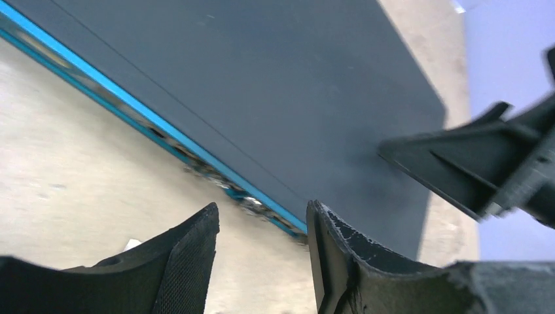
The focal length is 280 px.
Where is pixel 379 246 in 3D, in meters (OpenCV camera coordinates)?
(0.032, 0.029, 0.093)

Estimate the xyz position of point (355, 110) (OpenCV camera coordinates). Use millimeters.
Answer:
(75, -51, 288)

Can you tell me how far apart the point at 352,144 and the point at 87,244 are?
0.750 feet

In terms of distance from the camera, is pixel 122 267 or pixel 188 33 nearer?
pixel 122 267

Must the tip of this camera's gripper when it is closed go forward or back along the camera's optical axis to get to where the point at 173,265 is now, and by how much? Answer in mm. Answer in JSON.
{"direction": "back", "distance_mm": 67}

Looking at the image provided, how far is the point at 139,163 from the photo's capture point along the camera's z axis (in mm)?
196

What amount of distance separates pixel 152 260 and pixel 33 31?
0.14 m

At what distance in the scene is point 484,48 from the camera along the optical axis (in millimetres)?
633

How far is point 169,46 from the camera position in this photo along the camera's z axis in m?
0.18

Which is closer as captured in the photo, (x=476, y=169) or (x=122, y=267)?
(x=122, y=267)

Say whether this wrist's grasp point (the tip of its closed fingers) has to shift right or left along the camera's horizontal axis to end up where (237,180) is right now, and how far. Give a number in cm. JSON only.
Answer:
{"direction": "left", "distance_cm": 2.2}

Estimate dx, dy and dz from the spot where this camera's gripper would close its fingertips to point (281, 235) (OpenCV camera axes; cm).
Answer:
(0.8, 4.8, 11.6)

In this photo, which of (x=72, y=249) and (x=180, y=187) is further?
(x=180, y=187)

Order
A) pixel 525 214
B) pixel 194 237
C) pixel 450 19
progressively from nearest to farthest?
pixel 194 237 → pixel 525 214 → pixel 450 19

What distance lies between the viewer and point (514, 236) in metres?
0.54

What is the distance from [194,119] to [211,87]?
26mm

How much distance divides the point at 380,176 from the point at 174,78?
8.89 inches

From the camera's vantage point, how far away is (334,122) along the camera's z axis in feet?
0.87

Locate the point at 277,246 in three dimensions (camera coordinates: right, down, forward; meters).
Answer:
(-0.004, 0.081, 0.260)

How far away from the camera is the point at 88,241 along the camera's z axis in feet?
0.57

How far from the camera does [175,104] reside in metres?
0.17

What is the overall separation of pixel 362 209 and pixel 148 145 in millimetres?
199

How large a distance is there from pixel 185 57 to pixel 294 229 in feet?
0.52

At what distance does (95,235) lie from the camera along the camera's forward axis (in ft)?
0.58

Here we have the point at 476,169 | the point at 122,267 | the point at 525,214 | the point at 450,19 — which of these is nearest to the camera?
the point at 122,267

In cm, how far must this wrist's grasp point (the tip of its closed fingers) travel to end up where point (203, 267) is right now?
4.6

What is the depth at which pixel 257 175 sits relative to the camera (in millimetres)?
205
